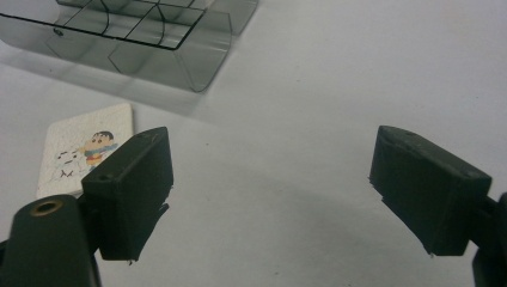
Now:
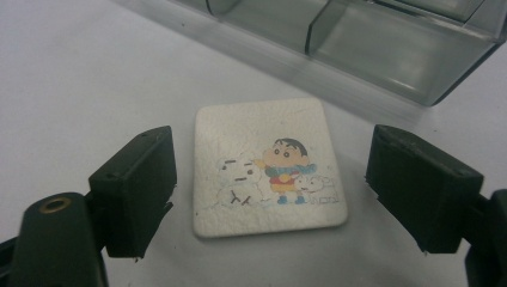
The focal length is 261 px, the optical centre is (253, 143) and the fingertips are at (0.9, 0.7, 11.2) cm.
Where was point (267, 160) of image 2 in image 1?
[87, 147]
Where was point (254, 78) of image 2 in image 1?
[94, 97]
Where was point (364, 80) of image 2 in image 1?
[166, 84]
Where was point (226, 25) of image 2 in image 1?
[82, 65]
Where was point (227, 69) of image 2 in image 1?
[77, 95]
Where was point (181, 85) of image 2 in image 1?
[44, 112]
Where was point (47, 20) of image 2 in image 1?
out of view
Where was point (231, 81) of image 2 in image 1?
[78, 103]
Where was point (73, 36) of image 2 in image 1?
out of view
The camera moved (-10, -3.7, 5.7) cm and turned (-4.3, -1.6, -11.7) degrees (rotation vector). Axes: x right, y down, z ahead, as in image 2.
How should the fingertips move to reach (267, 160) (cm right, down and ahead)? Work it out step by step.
Same point in image 1: (87, 147)
Lens distortion: small
With the camera's turn undone = (87, 147) rotated by (4.3, 1.6, 11.7) degrees = (101, 95)
Parallax in x = 101 - 267 = -166 px
Pixels from centre = 101 - 253 = -152 px
Depth = (focal length · move right - pixels from centre · move ahead) / parallax = (261 · (-10) - (-152) · 5.7) / (-166) = (-2610 - (-866.4)) / (-166) = -1743.6 / (-166) = 10.5 cm
Right of the camera = (x - centre x) · depth / focal length = (267 - 253) · 10.5 / 261 = 0.6 cm
Down from the camera = (y - centre y) · depth / focal length = (160 - 143) · 10.5 / 261 = 0.7 cm
From the fingertips = (right, down, depth) - fingertips = (0.6, 0.7, 10.5) - (0.9, 0.7, 11.2) = (-0.3, 0.0, -0.7) cm
Would the fingertips close on that exact spot? yes
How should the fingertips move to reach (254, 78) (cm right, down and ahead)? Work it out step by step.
Same point in image 1: (94, 97)
Lens distortion: small
With the camera's turn undone = (94, 97) rotated by (4.3, 1.6, 11.7) degrees = (115, 47)
Parallax in x = 115 - 254 = -139 px
Pixels from centre = 115 - 253 = -138 px
Depth = (focal length · move right - pixels from centre · move ahead) / parallax = (261 · (-10) - (-138) · 5.7) / (-139) = (-2610 - (-786.6)) / (-139) = -1823.4 / (-139) = 13.1 cm
Right of the camera = (x - centre x) · depth / focal length = (254 - 253) · 13.1 / 261 = 0.1 cm
Down from the camera = (y - centre y) · depth / focal length = (78 - 143) · 13.1 / 261 = -3.3 cm
From the fingertips = (right, down, depth) - fingertips = (0.1, -3.3, 13.1) - (0.9, 0.7, 11.2) = (-0.8, -4.0, 1.9) cm
Would the fingertips close on that exact spot? no
